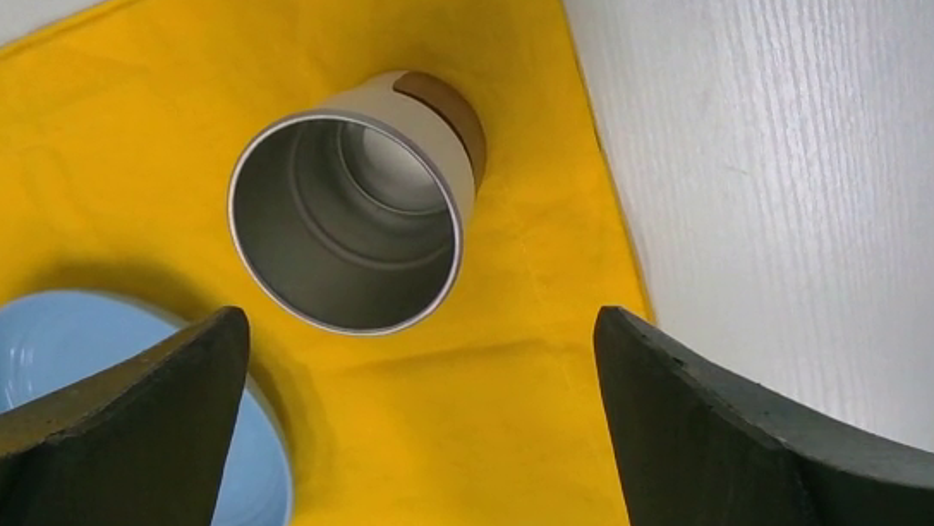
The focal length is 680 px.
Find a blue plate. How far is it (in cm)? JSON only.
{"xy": [48, 339], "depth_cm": 36.9}
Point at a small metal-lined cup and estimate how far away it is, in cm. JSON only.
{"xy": [354, 191], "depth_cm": 28.6}
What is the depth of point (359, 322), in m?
0.23
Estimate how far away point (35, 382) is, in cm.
38.9
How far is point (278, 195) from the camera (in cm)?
24.3
